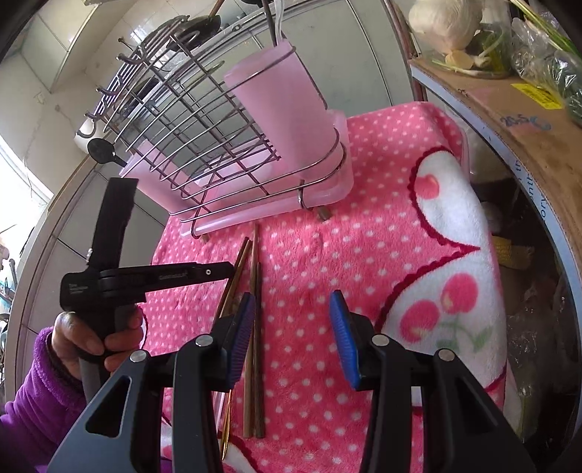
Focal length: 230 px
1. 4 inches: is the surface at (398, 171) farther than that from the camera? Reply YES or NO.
YES
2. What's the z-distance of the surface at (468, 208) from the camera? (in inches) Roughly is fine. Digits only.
6
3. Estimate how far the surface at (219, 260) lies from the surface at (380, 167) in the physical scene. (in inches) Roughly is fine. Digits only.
9
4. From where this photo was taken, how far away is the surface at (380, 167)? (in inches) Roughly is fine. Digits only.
9
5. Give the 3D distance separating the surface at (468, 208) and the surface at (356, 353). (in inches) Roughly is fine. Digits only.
6
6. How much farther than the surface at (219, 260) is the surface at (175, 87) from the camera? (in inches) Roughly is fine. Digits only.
19
